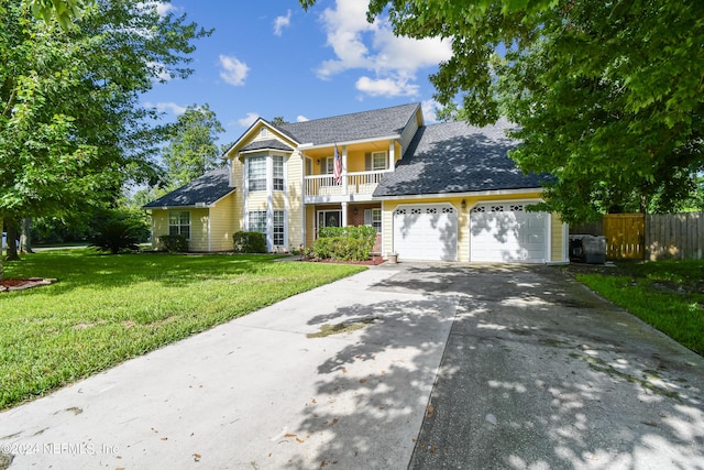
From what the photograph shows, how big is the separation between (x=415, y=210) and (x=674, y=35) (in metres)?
10.7

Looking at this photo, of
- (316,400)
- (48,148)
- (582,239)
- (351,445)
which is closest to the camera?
(351,445)

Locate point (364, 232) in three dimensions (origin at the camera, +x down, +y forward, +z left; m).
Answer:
(-0.09, 13.32, -0.54)

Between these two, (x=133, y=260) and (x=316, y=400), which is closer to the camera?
(x=316, y=400)

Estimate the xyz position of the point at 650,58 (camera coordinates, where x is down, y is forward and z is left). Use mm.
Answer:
(-2186, 3889, -3709)

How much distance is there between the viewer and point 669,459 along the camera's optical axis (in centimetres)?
201

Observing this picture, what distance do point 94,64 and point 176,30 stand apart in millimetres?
5299

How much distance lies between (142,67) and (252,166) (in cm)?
647

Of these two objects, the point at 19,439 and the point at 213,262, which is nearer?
the point at 19,439

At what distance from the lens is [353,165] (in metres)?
17.8

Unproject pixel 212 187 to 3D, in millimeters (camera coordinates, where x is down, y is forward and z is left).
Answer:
(-3035, 20094, 8929)

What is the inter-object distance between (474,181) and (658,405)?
1138cm

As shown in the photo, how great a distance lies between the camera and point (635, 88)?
139 inches

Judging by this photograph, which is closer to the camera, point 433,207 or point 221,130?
point 433,207

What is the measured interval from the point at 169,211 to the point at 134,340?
18.0 metres

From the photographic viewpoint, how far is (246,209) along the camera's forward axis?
59.7 feet

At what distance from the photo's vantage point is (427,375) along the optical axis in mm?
3133

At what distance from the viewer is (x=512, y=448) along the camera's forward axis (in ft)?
6.95

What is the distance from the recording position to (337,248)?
44.0ft

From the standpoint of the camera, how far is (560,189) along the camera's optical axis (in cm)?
930

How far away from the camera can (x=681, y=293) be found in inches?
258

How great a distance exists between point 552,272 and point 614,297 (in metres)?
3.76

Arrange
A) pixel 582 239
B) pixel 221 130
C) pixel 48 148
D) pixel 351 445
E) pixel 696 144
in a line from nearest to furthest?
1. pixel 351 445
2. pixel 48 148
3. pixel 696 144
4. pixel 582 239
5. pixel 221 130
